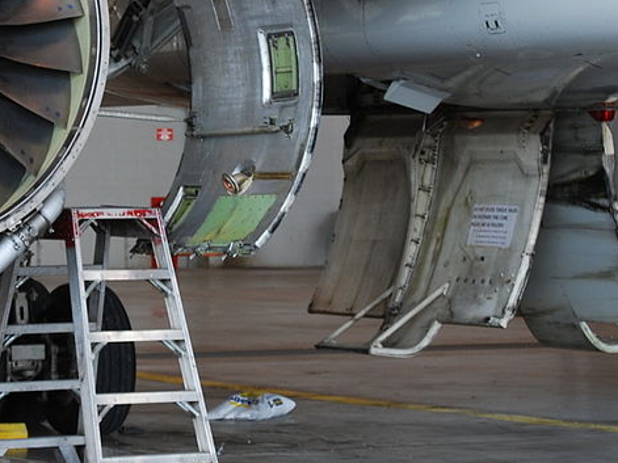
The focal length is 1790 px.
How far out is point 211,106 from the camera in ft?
22.1

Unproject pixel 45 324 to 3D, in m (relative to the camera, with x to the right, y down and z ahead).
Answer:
(-1.09, 0.39, 7.33)

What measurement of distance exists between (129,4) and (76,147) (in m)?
2.06

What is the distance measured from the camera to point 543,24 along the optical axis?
301 inches

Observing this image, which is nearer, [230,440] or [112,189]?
[230,440]

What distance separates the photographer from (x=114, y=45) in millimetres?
7968

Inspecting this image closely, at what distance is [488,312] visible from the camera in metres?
9.41

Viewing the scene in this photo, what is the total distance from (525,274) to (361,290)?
141cm

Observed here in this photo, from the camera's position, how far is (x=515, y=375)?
12.3 meters

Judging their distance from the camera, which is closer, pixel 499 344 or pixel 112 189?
pixel 499 344

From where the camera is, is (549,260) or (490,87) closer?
(490,87)

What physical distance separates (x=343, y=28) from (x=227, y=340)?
283 inches

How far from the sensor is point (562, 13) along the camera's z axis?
754cm

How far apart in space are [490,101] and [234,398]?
2.19 meters

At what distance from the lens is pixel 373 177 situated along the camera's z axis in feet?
34.0

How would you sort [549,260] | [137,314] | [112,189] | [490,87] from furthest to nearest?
[112,189] > [137,314] > [549,260] > [490,87]

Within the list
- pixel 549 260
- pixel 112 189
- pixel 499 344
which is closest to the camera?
pixel 549 260

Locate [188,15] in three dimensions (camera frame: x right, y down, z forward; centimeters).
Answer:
(-46, -83, 682)

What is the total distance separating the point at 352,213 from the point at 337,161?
64.2 ft

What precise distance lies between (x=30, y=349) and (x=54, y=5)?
2911mm

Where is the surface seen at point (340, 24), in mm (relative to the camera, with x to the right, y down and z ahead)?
(147, -971, 8383)

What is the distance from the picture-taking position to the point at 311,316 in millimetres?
18399

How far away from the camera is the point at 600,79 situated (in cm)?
820
